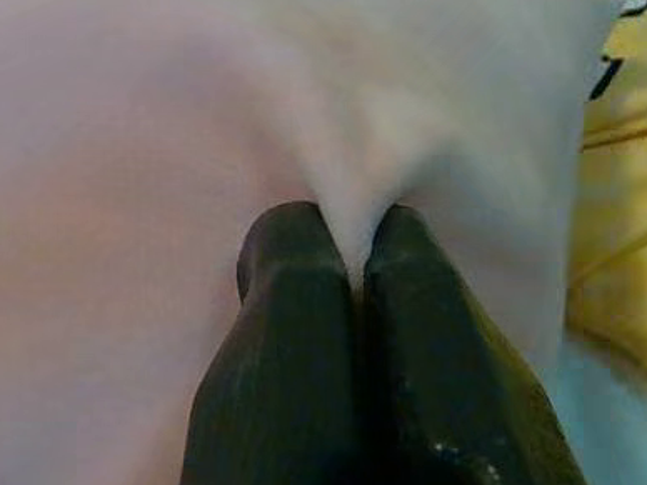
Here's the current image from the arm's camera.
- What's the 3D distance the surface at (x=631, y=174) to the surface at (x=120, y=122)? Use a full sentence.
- The actual distance between the surface at (x=631, y=174) and the surface at (x=120, y=122) is close to 9.7 inches.
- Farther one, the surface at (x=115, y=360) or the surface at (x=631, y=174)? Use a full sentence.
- Between the surface at (x=631, y=174) and the surface at (x=115, y=360), the one that lies farther from the camera is the surface at (x=631, y=174).
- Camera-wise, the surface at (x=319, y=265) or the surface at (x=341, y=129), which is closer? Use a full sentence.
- Comparing the surface at (x=319, y=265) and the surface at (x=341, y=129), the smaller distance from the camera belongs to the surface at (x=319, y=265).
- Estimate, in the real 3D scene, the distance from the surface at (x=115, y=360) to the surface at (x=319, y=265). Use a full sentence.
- Between the surface at (x=115, y=360) and the surface at (x=319, y=265), the distance is 1.5 inches.
